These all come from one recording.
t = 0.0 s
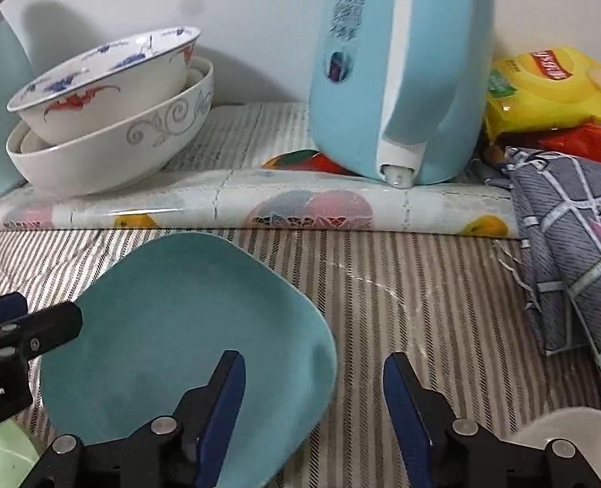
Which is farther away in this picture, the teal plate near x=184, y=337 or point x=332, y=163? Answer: point x=332, y=163
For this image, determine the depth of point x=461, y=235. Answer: roughly 224 millimetres
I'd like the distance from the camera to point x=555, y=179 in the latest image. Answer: roughly 170 millimetres
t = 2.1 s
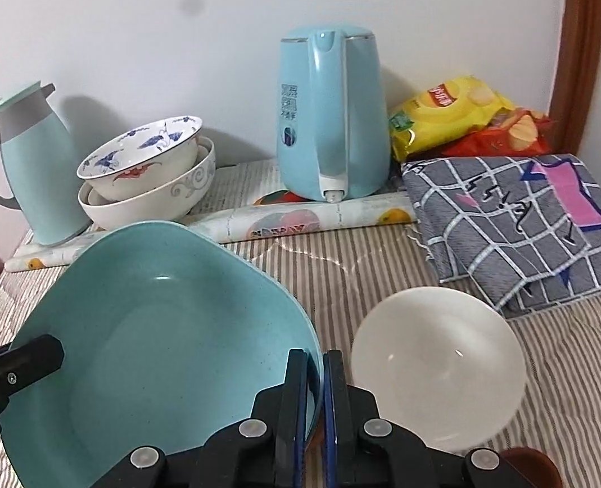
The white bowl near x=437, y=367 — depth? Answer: roughly 245 millimetres
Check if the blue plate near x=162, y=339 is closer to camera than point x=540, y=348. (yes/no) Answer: yes
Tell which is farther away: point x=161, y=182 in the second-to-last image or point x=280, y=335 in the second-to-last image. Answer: point x=161, y=182 in the second-to-last image
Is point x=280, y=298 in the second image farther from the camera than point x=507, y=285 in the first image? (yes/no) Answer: no
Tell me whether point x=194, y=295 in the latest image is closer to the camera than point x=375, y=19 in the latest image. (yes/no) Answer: yes
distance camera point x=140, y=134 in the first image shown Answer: roughly 204 millimetres
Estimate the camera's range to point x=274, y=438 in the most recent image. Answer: roughly 73 millimetres
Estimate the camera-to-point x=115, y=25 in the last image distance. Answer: roughly 376 millimetres
